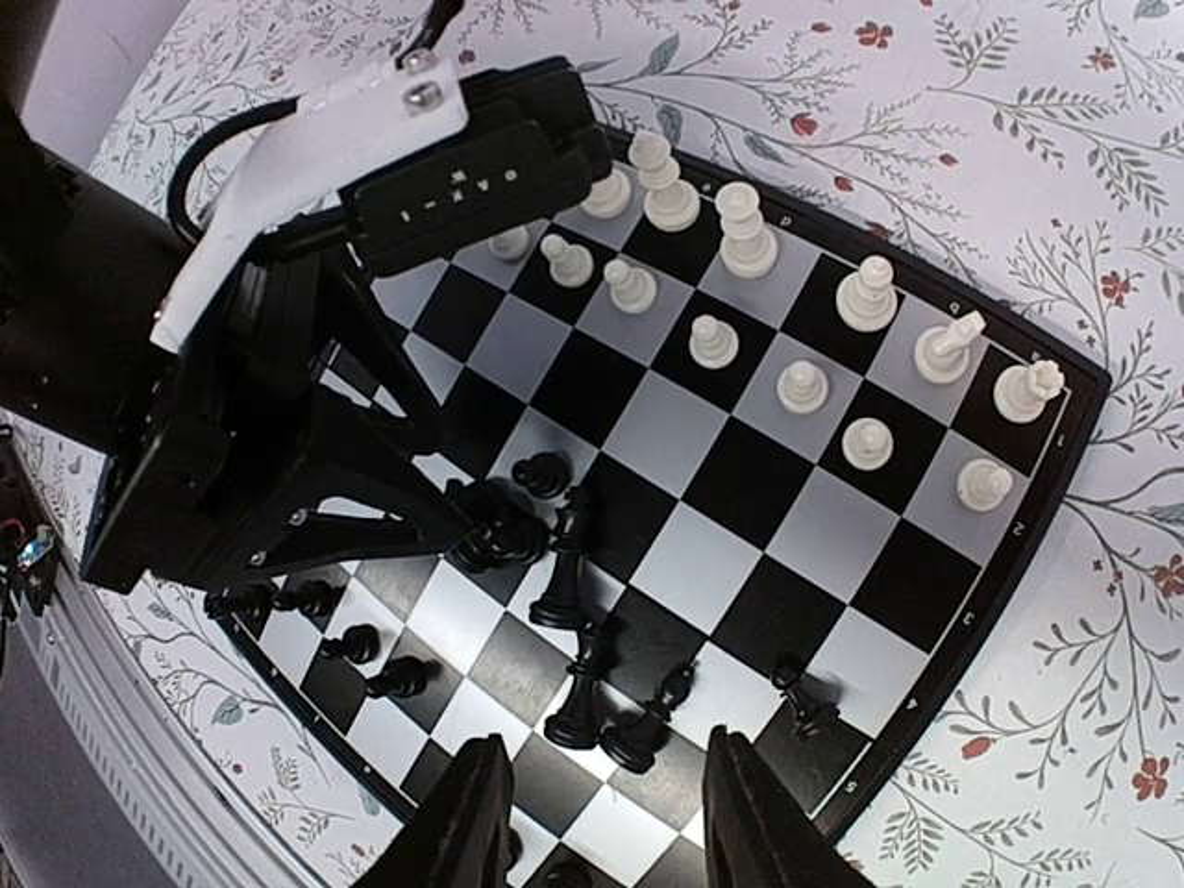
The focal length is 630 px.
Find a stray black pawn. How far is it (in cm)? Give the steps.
Pixel: (544, 476)
Edges: (511, 476), (570, 476)
Size in pixels = 570 − 511 = 59 px
Actual size ≈ 2.0 cm
Depth = focal length × actual size ÷ size in pixels = 630 × 2.0 ÷ 59 = 21.4 cm
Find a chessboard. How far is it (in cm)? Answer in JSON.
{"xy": [746, 554], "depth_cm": 19.0}
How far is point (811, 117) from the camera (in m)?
0.217
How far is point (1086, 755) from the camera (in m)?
0.156
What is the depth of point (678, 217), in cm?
20.4
